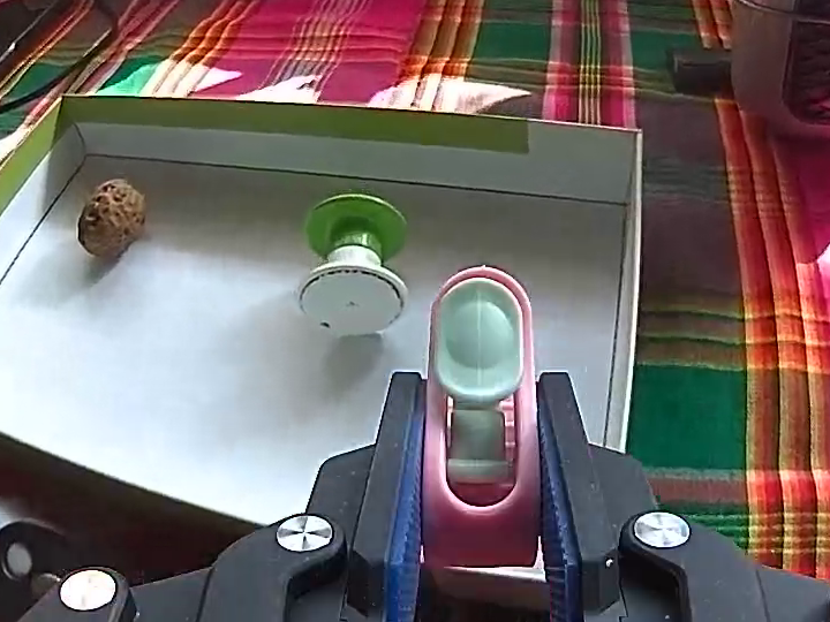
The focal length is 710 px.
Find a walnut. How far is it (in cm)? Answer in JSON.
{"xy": [114, 211], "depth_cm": 23.6}
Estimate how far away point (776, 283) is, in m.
0.225
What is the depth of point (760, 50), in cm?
25.0
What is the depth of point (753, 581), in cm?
6.6
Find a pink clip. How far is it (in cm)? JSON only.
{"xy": [478, 502], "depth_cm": 9.9}
